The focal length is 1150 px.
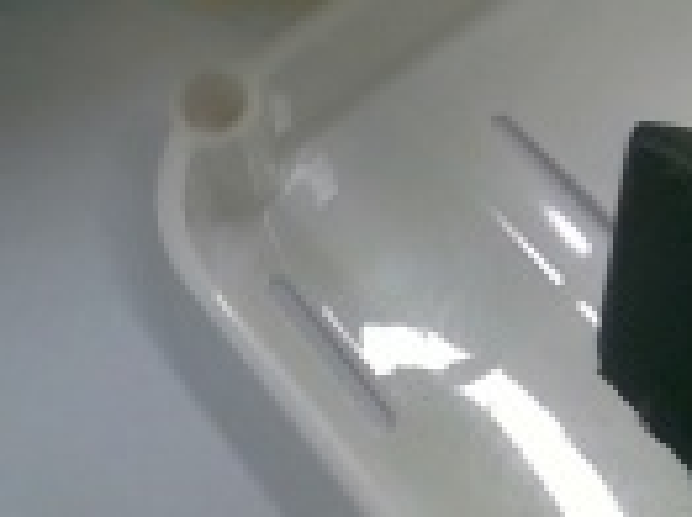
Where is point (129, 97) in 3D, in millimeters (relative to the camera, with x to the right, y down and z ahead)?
(-46, -34, 243)

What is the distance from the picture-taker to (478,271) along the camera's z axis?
9.08 inches

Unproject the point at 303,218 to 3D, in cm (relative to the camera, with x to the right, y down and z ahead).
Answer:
(-0.9, -0.8, 23.4)

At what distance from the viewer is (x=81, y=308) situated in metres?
0.228

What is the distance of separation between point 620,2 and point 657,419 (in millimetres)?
166

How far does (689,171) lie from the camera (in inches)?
3.68

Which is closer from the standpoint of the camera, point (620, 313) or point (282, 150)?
point (620, 313)

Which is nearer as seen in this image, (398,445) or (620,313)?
(620,313)

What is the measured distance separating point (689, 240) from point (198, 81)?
12.6cm

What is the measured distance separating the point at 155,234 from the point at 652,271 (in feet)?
0.488

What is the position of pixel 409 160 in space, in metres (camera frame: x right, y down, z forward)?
(0.012, -0.020, 0.238)

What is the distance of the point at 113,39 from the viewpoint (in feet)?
0.812

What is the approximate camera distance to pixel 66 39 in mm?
247

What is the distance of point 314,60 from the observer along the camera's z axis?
21.8 cm

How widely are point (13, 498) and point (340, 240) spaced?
80 mm

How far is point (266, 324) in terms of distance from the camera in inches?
8.93

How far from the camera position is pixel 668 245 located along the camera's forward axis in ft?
0.313

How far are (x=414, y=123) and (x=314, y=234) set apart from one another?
31 mm

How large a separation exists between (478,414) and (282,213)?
0.170 feet

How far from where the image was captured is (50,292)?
0.229 m
